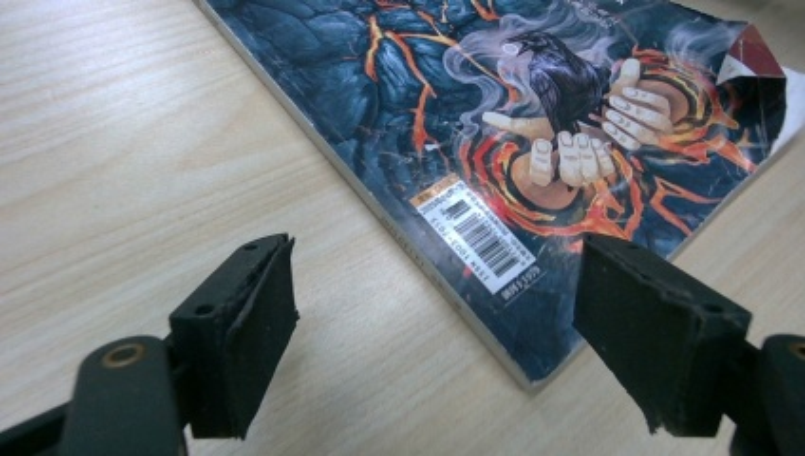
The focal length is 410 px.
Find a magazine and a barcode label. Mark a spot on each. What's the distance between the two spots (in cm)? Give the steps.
Magazine: at (526, 124), depth ≈ 15.9 cm
Barcode label: at (479, 238), depth ≈ 13.7 cm
Difference in the image plane ≈ 4.9 cm
Depth difference = 15.9 - 13.7 = 2.2 cm
Total distance = sqrt(difference in the image plane^2 + depth difference^2) = sqrt(4.9^2 + 2.2^2) = 5.4 cm
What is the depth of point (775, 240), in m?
0.142
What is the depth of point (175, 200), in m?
0.133
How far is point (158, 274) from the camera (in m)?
0.120
